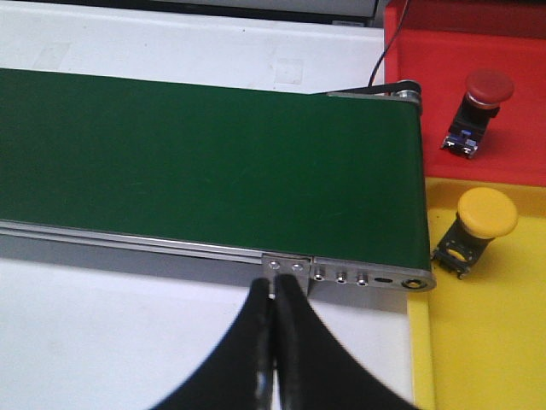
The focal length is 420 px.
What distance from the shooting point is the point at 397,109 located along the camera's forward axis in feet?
1.13

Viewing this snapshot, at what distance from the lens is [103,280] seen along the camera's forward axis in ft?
1.15

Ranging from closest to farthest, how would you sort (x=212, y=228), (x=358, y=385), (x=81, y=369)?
(x=358, y=385) → (x=212, y=228) → (x=81, y=369)

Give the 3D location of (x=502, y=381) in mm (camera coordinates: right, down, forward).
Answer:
(163, 131, 298)

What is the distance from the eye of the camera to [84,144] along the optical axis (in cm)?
33.4

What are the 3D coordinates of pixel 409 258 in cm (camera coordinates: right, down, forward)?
(9.1, 4.1, 27.5)

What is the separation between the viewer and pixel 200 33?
0.52 metres

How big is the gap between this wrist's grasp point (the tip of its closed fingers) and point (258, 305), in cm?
2.1

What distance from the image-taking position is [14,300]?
34.2cm

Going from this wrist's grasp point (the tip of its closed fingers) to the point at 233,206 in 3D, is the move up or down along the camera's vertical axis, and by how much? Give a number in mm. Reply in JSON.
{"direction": "up", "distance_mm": 24}

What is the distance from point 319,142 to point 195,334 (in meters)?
0.18

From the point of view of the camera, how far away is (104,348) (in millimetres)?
320

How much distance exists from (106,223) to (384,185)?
0.20 metres

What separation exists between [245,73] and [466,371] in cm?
35.8

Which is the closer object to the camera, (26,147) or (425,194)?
(425,194)

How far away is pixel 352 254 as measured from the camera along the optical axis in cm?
27.7

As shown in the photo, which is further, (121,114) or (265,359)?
(121,114)

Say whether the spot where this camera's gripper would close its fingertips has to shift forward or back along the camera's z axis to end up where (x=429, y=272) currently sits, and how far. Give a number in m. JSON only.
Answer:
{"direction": "forward", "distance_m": 0.155}

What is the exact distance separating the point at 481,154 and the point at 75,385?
0.40 metres

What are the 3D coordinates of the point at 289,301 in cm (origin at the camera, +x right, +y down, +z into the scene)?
(0.4, 2.5, 9.8)

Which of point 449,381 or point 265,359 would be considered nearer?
point 265,359

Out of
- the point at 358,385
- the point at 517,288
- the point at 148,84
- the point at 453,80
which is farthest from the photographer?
the point at 453,80

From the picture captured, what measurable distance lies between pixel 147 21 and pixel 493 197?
0.45 m

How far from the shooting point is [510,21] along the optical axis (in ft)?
1.58

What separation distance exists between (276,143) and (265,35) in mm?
237

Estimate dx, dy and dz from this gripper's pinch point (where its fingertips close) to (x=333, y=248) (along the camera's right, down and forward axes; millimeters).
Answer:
(39, 3, 164)

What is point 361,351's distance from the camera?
0.31 m
